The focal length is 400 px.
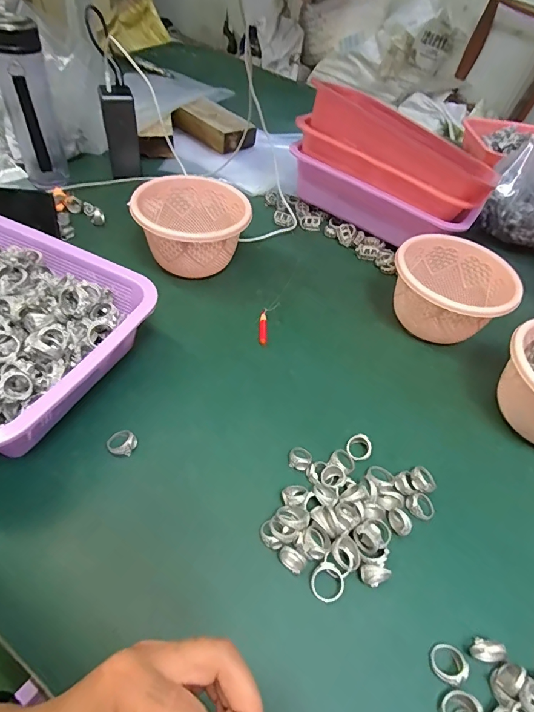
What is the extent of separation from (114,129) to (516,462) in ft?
2.45

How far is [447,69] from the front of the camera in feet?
5.85

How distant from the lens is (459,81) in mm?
1799

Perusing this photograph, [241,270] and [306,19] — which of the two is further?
[306,19]

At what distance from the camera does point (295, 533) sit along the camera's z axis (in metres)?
0.33

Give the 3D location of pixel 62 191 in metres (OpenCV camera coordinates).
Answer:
(-0.324, -0.260, 0.636)

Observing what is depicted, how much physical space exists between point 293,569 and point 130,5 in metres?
2.00

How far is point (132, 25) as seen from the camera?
1.59 metres

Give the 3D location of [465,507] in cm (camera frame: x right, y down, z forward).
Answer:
(18.9, 14.4, 38.2)

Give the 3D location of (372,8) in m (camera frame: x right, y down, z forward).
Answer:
(0.463, -1.532, 1.769)

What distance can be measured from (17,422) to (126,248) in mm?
372

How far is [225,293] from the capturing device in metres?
0.55

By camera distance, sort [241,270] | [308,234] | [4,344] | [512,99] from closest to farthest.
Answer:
[4,344]
[241,270]
[308,234]
[512,99]

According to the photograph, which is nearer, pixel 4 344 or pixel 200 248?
pixel 4 344

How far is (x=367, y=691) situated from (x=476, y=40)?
2229 mm

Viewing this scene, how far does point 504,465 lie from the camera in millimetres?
417

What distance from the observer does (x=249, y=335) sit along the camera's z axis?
49.0 centimetres

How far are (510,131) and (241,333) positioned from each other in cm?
84.0

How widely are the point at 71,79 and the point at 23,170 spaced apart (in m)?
0.17

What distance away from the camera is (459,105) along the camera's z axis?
169.7cm

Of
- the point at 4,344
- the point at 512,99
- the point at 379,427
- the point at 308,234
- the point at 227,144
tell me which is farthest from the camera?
the point at 512,99

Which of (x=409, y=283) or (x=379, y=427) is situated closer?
(x=379, y=427)

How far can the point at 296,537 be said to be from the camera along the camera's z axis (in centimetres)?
33.1
